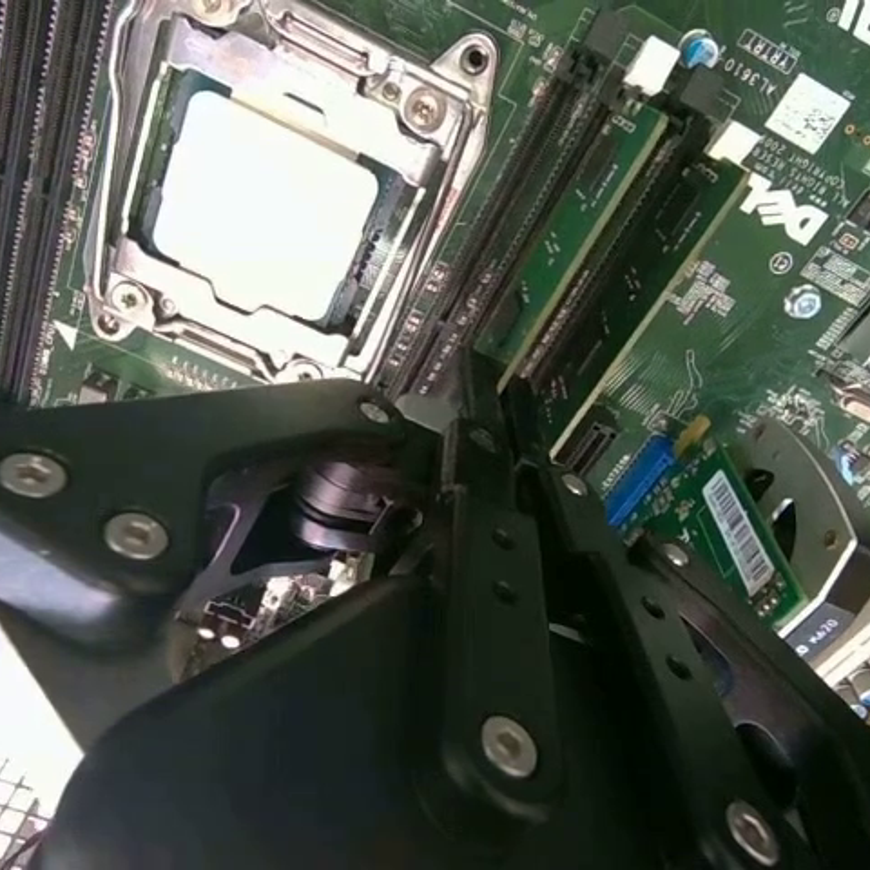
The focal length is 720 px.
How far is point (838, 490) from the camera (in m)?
0.13
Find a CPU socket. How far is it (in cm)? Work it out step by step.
Position in the image: (294, 164)
Opposite edges: (110, 162), (450, 219)
Apparent size = sqrt((450 - 110)^2 + (219 - 162)^2) = 345 px
Physical size ≈ 7.6 cm
Depth = focal length * physical size / apparent size = 720 * 7.6 / 345 = 15.9 cm
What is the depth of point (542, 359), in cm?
17.6
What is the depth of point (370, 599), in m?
0.09
